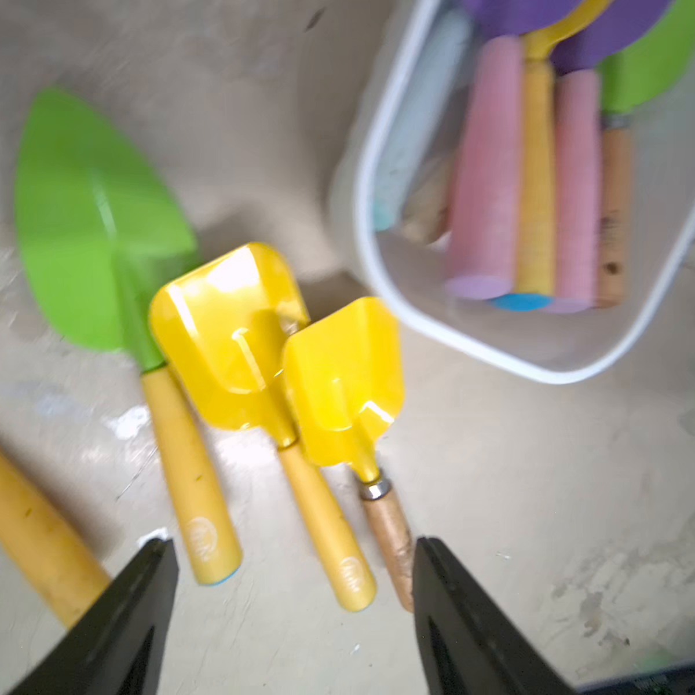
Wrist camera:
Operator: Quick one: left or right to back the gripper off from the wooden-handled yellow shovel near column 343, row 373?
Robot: left
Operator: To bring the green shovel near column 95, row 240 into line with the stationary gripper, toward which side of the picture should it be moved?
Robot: right
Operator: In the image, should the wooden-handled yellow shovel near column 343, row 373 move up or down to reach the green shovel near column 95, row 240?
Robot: up
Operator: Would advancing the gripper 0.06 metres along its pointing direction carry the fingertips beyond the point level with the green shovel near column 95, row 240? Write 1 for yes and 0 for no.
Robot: 0
